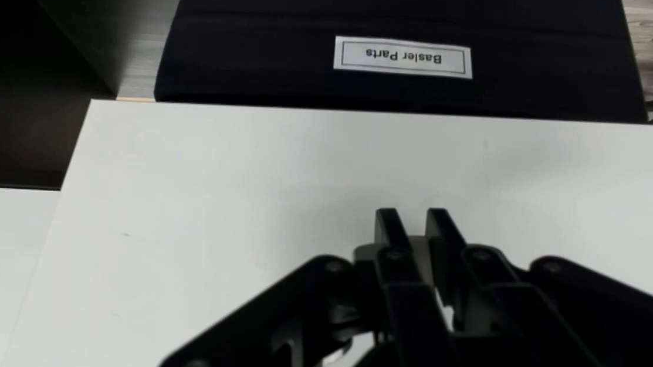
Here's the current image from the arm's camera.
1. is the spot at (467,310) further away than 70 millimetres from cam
Yes.
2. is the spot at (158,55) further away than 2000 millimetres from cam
No.
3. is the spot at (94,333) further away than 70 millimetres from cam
Yes.
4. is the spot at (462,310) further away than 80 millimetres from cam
Yes.
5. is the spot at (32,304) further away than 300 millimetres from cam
No.
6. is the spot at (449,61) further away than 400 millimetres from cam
No.
